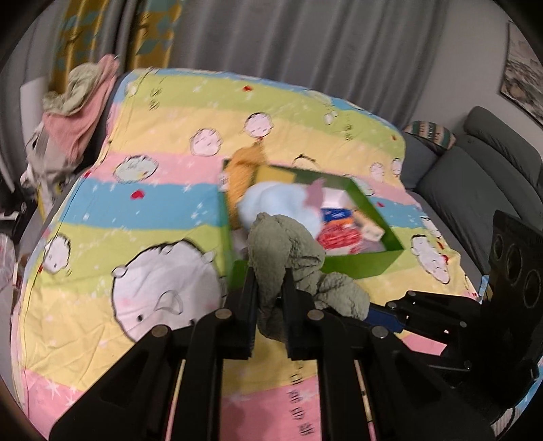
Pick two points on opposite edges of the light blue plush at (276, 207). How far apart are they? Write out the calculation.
Actual span ≈ 9.1 cm
Edges: (238, 203), (321, 212)
Span in pixels = √((321 - 238)² + (212 - 203)²) = 83 px
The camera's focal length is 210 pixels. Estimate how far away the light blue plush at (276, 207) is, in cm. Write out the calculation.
Depth = focal length × actual span / span in pixels = 210 × 9.1 / 83 = 23.0 cm
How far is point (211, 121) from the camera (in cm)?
44.8
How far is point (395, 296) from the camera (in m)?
0.297
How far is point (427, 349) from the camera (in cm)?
22.2
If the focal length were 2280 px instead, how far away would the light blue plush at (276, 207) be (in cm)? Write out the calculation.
Depth = focal length × actual span / span in pixels = 2280 × 9.1 / 83 = 250.0 cm
